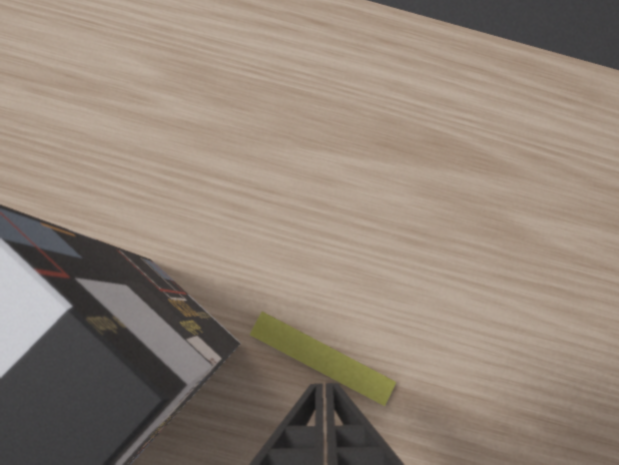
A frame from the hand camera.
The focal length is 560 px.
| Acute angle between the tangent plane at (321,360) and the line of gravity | 90 deg |
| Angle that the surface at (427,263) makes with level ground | 0 deg |
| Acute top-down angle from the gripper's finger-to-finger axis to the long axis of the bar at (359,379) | 28 deg |
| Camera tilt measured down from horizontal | 82 deg |
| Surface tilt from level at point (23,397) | 0 deg |
